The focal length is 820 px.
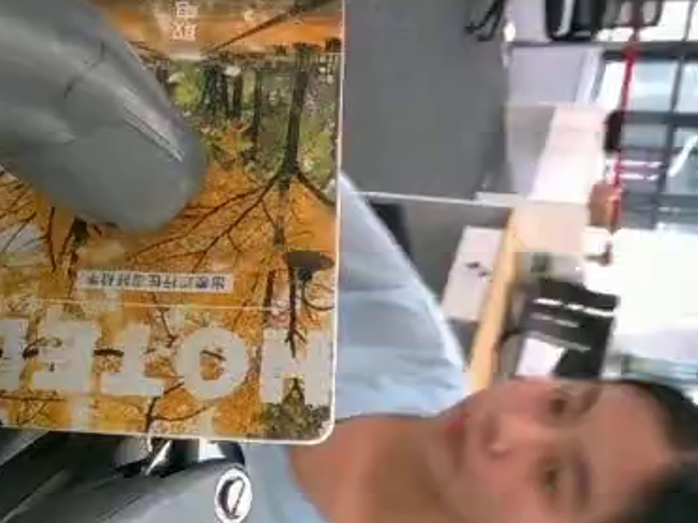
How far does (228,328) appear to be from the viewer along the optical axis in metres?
0.122

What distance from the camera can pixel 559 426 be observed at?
649 millimetres

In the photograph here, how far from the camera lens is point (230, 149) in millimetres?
128

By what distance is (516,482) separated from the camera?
0.648 m

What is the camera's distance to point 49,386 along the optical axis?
0.118 m

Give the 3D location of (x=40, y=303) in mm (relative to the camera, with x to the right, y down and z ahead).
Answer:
(-48, 6, 121)

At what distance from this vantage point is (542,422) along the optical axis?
65.4cm

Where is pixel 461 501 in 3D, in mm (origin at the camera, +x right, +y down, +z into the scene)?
(87, 193, 670)

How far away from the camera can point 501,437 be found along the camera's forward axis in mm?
658

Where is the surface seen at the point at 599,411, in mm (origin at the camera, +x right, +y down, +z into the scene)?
(181, 112, 645)

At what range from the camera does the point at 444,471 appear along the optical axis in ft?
2.242

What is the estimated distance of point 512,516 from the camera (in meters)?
0.648

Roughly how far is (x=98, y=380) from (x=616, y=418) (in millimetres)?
576
